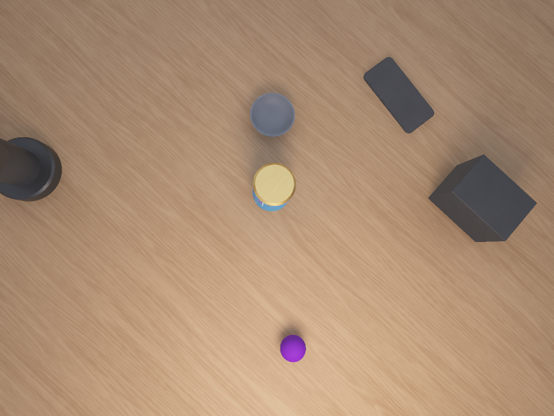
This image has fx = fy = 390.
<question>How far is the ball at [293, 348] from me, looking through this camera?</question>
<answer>Approximately 70.5 cm.</answer>
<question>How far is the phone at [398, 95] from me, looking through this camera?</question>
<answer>Approximately 80.8 cm.</answer>
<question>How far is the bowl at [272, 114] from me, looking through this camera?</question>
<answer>Approximately 79.0 cm.</answer>
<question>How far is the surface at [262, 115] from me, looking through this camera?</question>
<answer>Approximately 78.9 cm.</answer>
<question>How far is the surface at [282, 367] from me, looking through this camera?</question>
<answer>Approximately 74.6 cm.</answer>
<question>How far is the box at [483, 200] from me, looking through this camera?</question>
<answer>Approximately 70.5 cm.</answer>
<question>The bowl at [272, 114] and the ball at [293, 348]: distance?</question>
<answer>Approximately 44.7 cm.</answer>
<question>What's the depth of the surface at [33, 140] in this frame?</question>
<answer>Approximately 72.4 cm.</answer>
